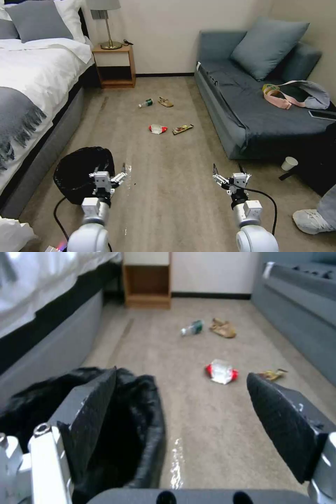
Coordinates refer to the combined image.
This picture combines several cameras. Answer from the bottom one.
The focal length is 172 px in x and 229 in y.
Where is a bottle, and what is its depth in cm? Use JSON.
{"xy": [192, 328], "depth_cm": 113.4}
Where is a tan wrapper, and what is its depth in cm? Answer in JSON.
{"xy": [223, 328], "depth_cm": 114.9}
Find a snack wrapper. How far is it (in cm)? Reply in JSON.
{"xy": [273, 374], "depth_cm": 82.4}
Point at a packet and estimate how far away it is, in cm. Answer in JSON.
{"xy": [222, 371], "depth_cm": 79.4}
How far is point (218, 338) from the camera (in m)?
1.118
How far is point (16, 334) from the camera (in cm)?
52.7
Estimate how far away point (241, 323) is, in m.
1.316
